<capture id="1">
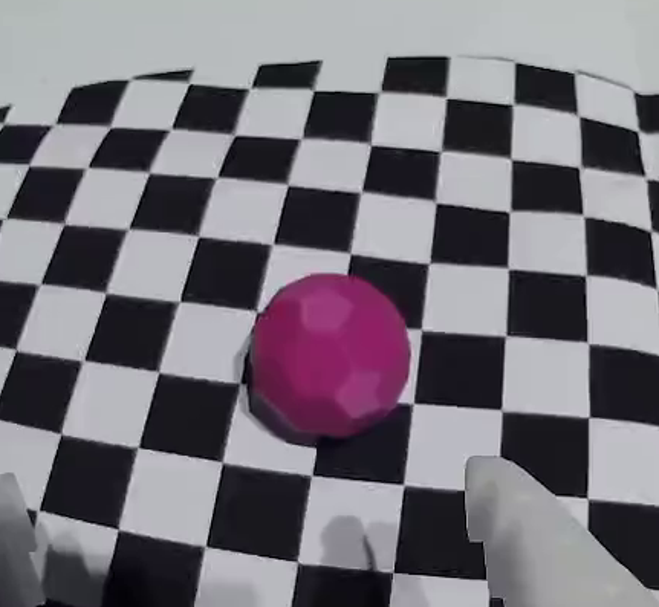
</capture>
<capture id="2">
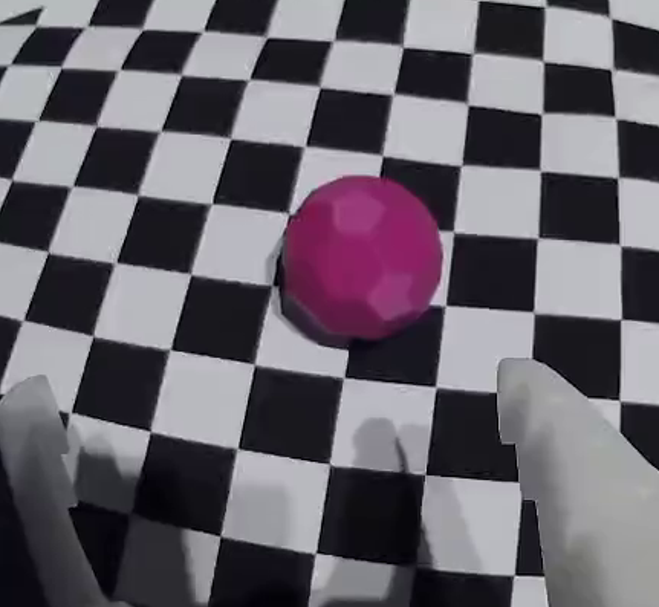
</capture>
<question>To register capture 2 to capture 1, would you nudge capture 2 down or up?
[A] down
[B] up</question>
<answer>[A] down</answer>
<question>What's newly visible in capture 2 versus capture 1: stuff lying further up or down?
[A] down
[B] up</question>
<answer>[A] down</answer>
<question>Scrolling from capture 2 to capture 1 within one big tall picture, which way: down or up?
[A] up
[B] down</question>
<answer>[A] up</answer>
